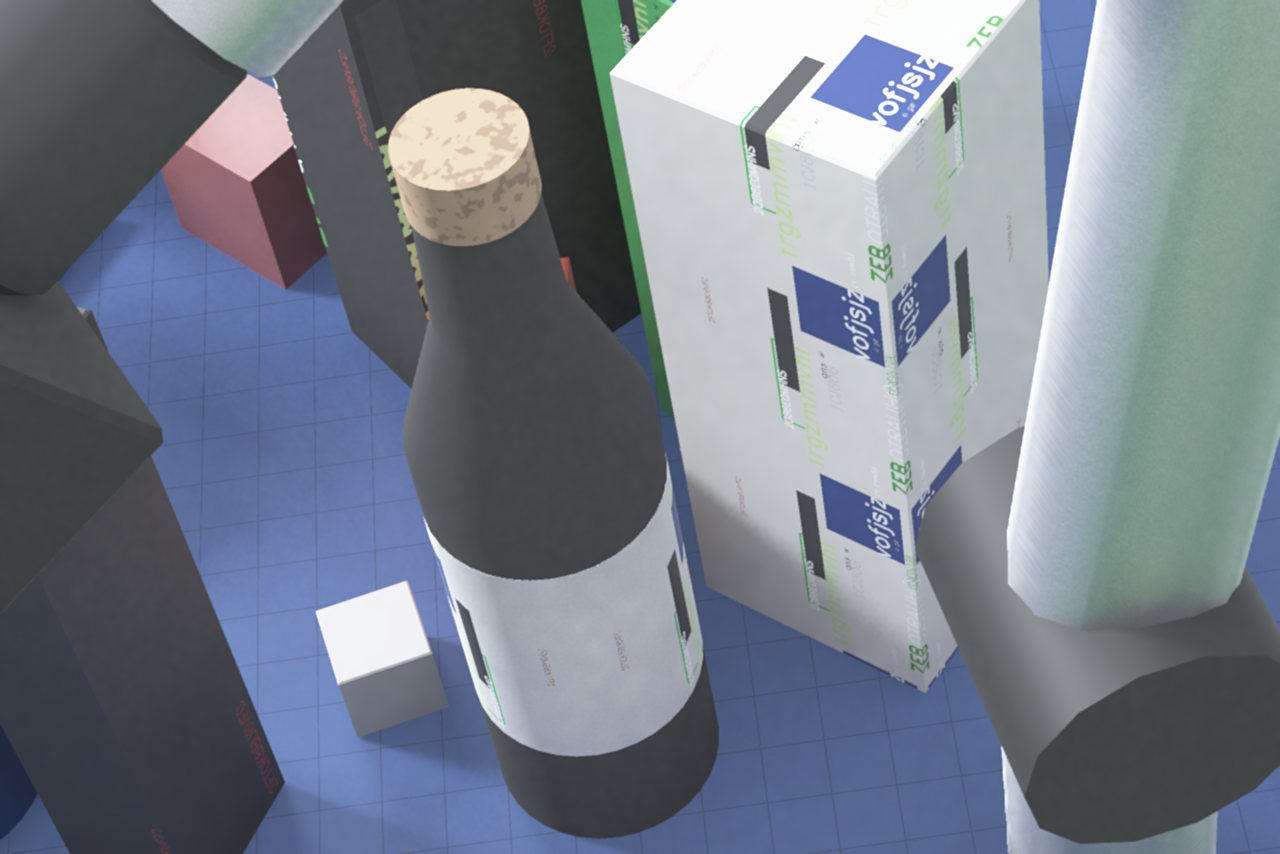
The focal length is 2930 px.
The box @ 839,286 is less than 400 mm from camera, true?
no

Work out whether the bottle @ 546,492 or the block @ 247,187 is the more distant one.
the block

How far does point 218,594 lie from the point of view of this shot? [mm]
842 mm

